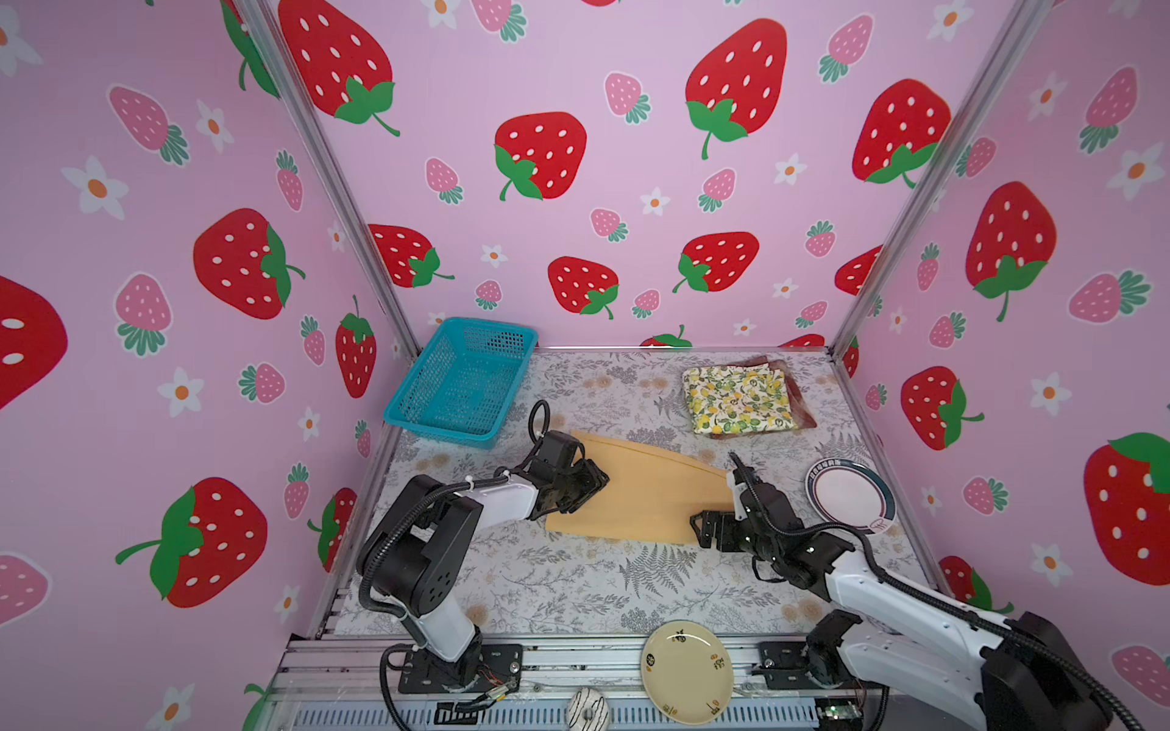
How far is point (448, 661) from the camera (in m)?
0.623
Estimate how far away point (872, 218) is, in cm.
98.7
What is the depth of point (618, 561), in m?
0.872
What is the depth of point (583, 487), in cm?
85.5
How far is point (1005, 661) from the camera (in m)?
0.420
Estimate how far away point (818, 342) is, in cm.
127.7
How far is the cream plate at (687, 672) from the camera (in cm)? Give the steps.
Endpoints: (640, 672), (734, 672)
Real span: about 15.7 cm
Span in pixels = 734 - 640 = 94 px
Focal length: about 440 px
Depth = focal length * real span / span in pixels = 440 * 15.7 / 94 = 73.5 cm
